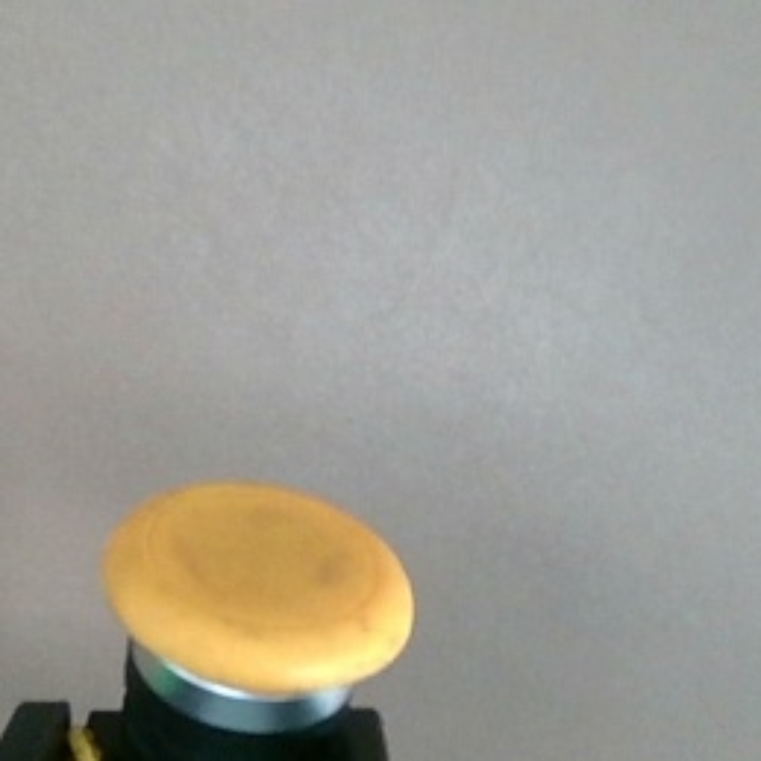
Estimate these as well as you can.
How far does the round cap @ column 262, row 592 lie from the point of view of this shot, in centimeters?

13.5 cm

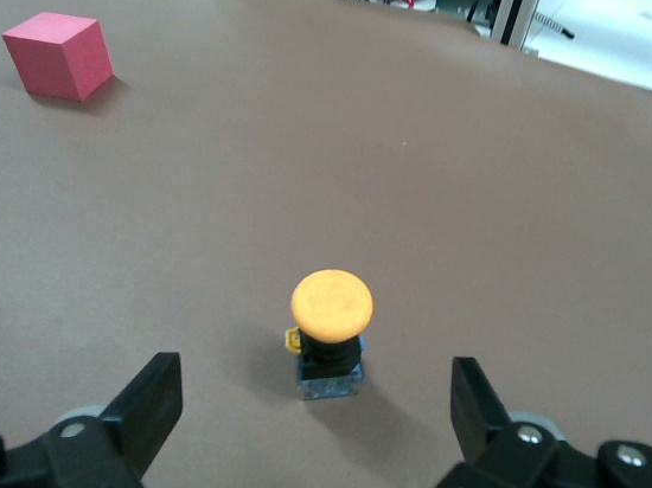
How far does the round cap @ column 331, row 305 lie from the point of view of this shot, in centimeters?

21.4 cm

